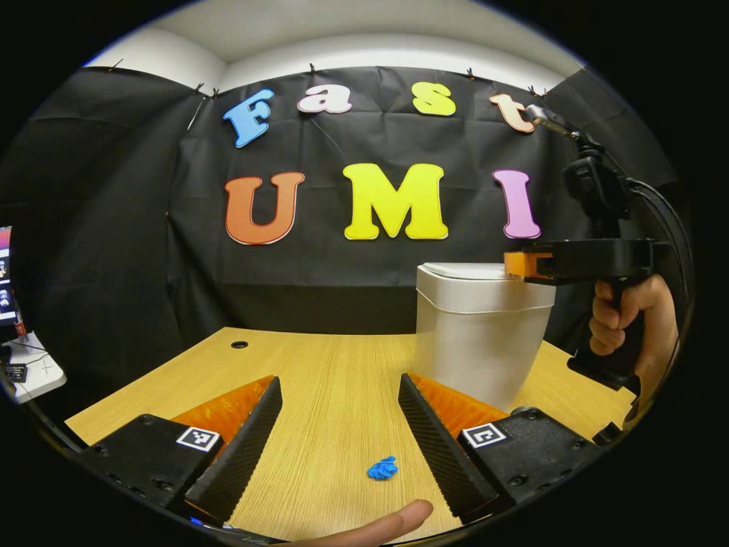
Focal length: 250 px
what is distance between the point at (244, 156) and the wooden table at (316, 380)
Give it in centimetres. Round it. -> Best guess: 87 centimetres.
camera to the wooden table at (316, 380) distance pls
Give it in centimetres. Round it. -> Its depth is about 46 centimetres.
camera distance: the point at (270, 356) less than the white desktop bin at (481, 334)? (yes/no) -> no
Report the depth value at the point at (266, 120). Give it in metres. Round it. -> Its depth is about 0.72 metres.
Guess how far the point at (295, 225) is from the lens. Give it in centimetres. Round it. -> Approximately 76 centimetres.
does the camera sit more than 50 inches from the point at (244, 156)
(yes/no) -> no
